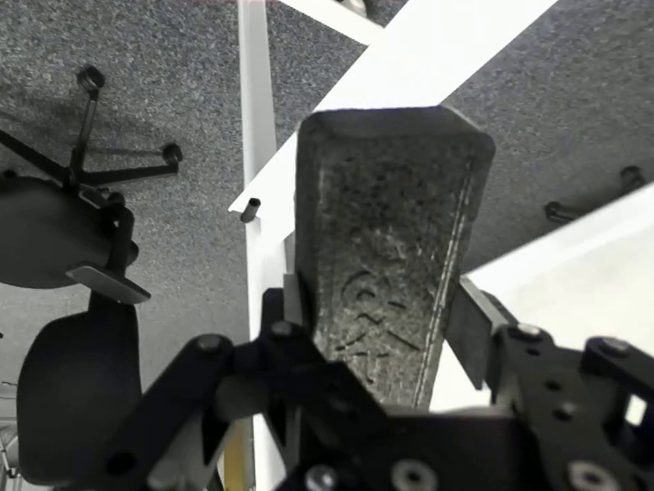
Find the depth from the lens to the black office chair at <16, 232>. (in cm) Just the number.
113.9
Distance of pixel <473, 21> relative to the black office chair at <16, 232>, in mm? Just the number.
1195
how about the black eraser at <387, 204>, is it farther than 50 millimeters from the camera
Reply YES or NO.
YES.
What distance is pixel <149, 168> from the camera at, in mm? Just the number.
1542
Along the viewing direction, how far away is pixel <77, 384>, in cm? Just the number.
125.2
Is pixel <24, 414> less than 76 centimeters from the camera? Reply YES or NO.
NO.
